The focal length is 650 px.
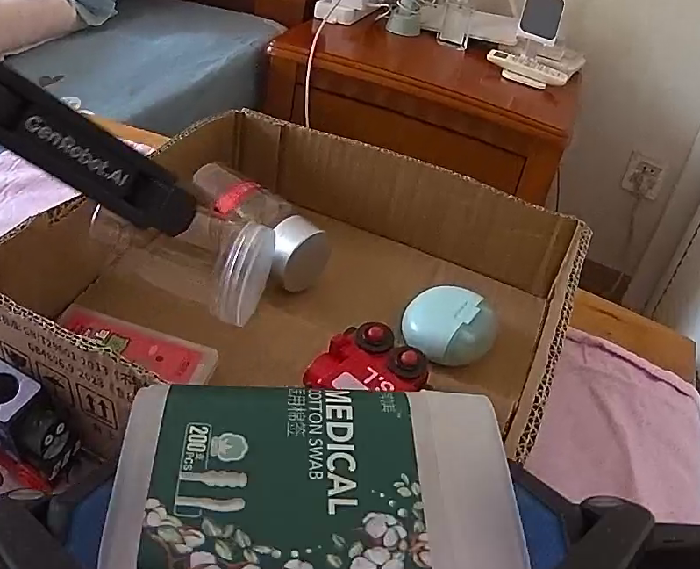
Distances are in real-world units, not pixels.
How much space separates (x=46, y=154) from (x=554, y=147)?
842 mm

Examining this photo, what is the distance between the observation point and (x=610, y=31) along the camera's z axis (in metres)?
1.118

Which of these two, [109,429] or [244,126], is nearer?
[109,429]

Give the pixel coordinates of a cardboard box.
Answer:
[8, 291]

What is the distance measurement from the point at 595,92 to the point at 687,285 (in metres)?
0.414

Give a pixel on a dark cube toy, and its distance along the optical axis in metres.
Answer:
(12,404), 0.240 metres

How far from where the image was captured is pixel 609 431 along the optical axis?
13.66 inches

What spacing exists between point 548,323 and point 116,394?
0.684 ft

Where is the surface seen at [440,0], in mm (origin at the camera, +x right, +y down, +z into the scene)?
(172, -526, 1124)

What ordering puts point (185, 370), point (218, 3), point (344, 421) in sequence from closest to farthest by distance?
point (344, 421) < point (185, 370) < point (218, 3)

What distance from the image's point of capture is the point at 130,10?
3.438ft

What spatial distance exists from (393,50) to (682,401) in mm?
777

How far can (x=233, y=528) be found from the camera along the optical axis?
10.3cm

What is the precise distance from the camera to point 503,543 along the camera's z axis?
10.5cm

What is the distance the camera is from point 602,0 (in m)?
1.090

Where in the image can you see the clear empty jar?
[200, 259]

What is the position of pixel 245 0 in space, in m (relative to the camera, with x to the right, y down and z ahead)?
(-0.186, -0.521, 1.105)

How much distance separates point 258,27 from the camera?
1.046 meters

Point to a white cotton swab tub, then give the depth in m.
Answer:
(287, 500), 0.108 m

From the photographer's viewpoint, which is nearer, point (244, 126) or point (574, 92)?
point (244, 126)

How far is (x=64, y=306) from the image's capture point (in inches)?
13.02
